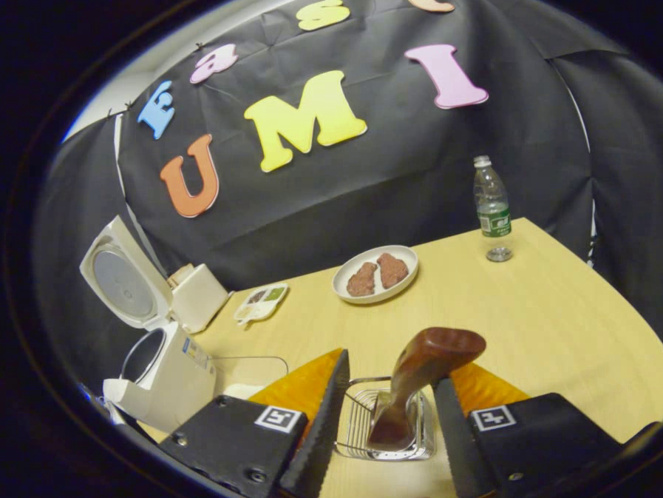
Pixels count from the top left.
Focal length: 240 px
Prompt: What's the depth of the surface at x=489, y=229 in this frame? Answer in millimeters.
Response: roughly 351 millimeters

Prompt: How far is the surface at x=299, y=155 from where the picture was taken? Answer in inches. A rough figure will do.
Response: roughly 27 inches

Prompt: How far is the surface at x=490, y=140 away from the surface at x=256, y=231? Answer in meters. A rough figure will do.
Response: roughly 0.82 meters

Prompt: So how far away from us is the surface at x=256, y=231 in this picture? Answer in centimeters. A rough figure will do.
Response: roughly 79 centimeters

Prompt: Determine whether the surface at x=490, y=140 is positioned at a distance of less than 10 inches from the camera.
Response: nope

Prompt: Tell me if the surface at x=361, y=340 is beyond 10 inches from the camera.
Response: yep

